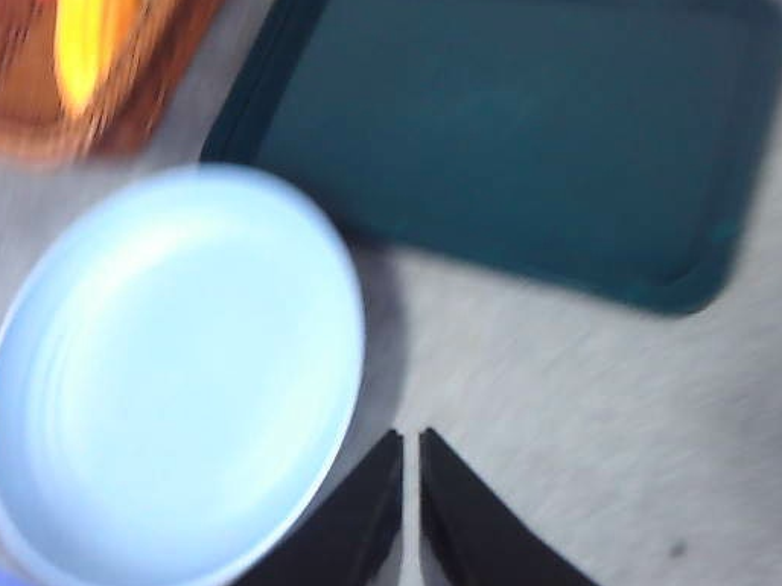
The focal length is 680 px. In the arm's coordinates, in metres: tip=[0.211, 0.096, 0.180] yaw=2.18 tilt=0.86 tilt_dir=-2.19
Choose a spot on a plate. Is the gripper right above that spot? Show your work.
Plate: pixel (174, 373)
Where the gripper would land: (558, 529)
Gap right in the picture ≈ -0.178 m
Gap up in the picture ≈ 0.075 m
Picture right, in the arm's axes = (cos(yaw), sin(yaw)) = (cos(2.18), sin(2.18)) = (-0.572, 0.820)
Picture up, in the arm's axes = (-sin(yaw), cos(yaw)) = (-0.820, -0.572)
Move = gap right · picture right + gap up · picture up = -0.178 · (-0.572, 0.820) + 0.075 · (-0.820, -0.572) = (0.040, -0.189) m
Target = tip + move = (0.211, 0.096) + (0.040, -0.189) = (0.251, -0.093) m
Distance to move = √(0.040² + (-0.189)²) = 0.193 m
Lined up (within 0.02 m)? 0.193 ≥ 0.02, so no
